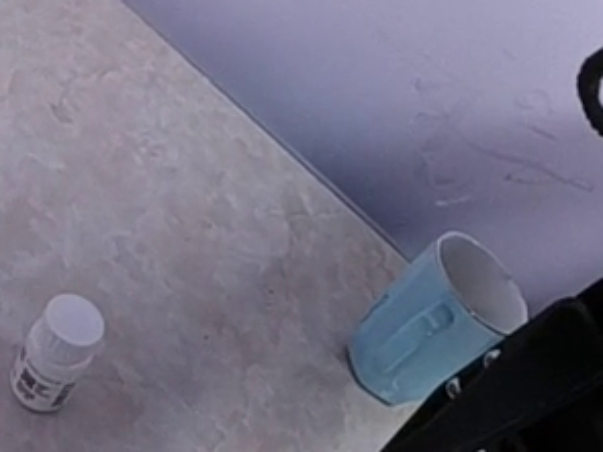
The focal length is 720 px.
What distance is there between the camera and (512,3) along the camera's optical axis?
1.996ft

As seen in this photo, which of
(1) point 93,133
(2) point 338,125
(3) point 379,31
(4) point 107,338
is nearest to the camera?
(4) point 107,338

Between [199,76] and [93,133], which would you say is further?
[199,76]

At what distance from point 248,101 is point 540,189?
30.7 centimetres

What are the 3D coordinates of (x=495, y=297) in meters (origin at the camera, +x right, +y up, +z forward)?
(0.133, -0.049, 0.482)

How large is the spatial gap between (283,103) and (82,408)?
439 mm

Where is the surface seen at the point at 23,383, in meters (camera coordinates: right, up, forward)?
(-0.137, -0.072, 0.330)

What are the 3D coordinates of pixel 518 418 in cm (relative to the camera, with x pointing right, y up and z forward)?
(4.7, -4.2, 14.8)

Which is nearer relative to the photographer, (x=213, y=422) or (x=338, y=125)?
(x=213, y=422)

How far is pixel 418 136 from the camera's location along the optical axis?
69.2 cm

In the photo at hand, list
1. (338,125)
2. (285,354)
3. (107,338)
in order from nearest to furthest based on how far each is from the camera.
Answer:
(107,338) < (285,354) < (338,125)

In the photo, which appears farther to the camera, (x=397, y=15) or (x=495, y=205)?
(x=495, y=205)

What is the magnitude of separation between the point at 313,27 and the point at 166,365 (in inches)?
15.56

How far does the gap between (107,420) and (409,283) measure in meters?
0.208

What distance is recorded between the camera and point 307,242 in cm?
57.6

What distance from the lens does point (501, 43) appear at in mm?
626

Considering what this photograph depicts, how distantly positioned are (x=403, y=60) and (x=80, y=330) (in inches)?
17.62

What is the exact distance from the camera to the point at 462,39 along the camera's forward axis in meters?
0.638

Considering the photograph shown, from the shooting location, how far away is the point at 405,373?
46.6 cm

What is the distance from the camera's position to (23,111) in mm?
474

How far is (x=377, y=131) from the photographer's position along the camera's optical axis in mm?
706

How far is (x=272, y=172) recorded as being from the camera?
61.1cm

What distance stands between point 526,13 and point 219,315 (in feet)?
1.247
